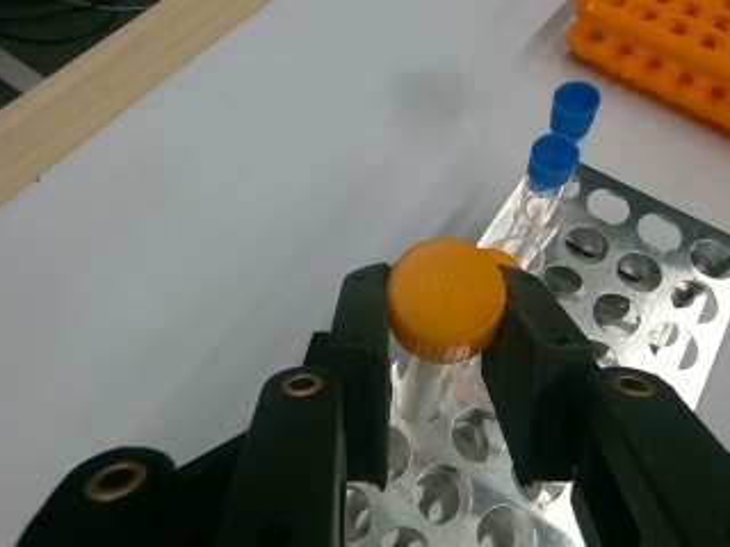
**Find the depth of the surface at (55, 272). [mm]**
290

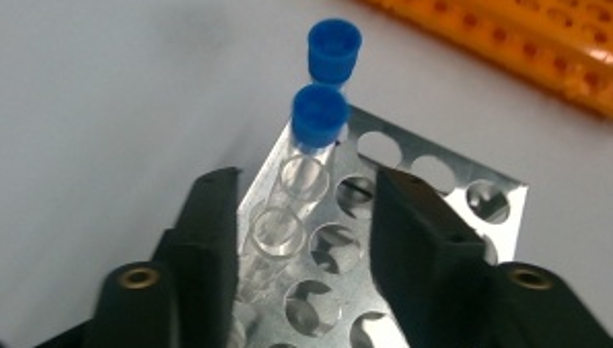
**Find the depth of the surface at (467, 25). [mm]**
314

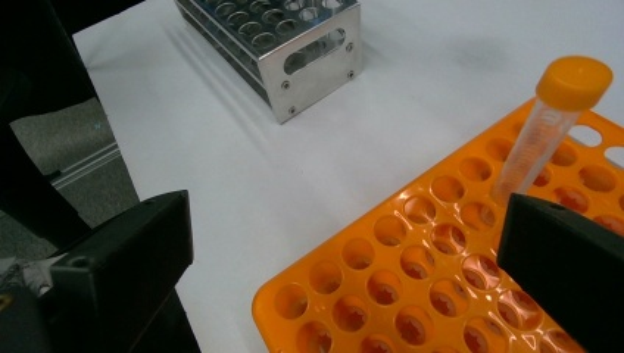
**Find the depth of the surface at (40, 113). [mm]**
1203

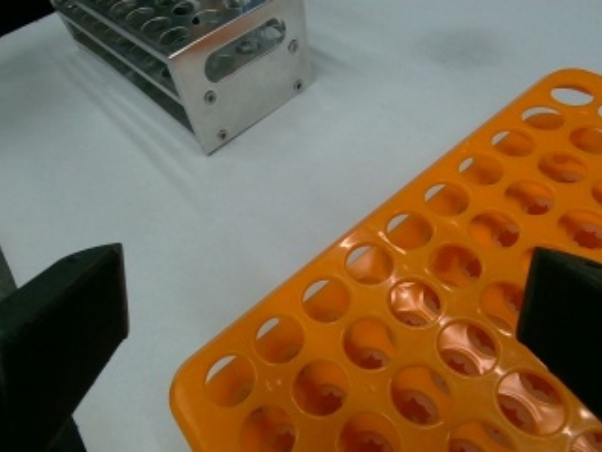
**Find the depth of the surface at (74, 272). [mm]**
74

